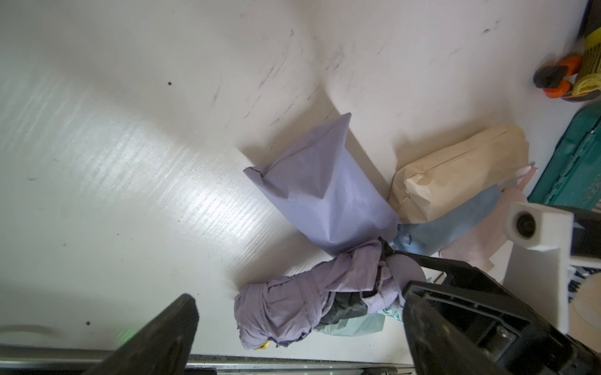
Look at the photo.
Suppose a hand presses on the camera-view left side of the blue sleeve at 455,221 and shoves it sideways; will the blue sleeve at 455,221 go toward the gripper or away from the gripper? Away from the gripper
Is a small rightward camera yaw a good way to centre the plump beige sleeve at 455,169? Yes
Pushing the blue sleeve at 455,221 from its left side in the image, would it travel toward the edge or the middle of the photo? The edge
